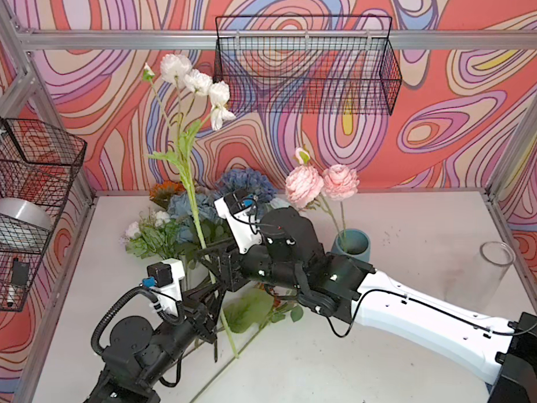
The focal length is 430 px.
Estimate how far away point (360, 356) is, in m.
0.927
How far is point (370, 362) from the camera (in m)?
0.912
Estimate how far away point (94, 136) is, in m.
1.127
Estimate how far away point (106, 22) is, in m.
0.915
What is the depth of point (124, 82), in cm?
102.3
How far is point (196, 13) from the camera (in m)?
0.911
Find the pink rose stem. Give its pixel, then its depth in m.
(307, 187), 0.743 m
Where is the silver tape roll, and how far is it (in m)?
(19, 223), 0.712 m
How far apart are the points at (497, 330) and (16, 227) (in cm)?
73.4
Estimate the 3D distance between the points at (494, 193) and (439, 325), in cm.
95.0
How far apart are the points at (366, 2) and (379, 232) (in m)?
0.553
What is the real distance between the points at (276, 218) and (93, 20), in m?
0.672
